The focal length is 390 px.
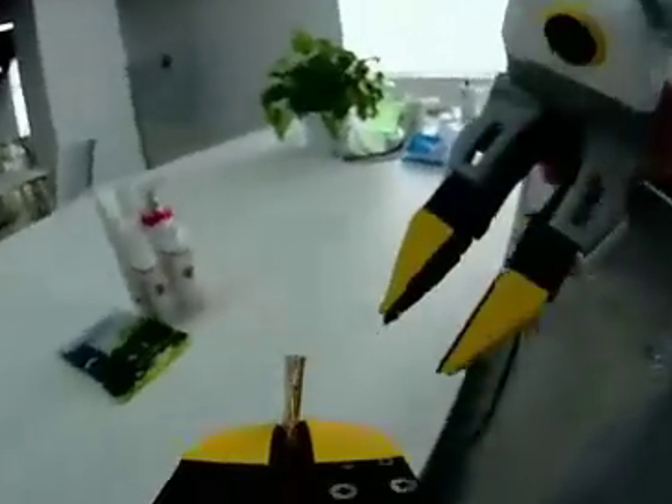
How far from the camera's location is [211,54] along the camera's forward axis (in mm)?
2826

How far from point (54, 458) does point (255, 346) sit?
0.815 ft

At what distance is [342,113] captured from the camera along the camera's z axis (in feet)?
3.463

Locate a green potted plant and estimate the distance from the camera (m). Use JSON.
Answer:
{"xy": [327, 89], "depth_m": 1.094}

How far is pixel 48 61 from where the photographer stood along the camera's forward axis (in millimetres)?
1956

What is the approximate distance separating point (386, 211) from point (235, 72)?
104.54 inches

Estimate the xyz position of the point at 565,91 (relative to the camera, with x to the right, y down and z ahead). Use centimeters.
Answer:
(10.0, -6.7, 13.7)

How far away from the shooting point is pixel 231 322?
1.478 ft

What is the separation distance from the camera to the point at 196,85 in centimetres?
303.1

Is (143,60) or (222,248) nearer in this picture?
(222,248)

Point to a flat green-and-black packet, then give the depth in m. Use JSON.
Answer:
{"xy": [124, 351], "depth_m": 0.394}

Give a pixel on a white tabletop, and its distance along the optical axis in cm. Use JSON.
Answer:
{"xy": [12, 410], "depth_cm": 30.2}

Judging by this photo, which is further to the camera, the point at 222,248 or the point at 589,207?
the point at 222,248

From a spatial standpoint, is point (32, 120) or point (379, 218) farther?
point (32, 120)

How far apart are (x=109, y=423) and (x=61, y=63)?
2.871 metres

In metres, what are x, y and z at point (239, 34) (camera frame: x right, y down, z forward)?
(-0.720, -1.698, 2.649)

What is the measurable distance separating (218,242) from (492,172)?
0.561m

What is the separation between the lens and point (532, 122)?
0.526ft

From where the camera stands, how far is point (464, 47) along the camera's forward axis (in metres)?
2.085

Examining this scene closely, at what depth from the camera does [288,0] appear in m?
2.379
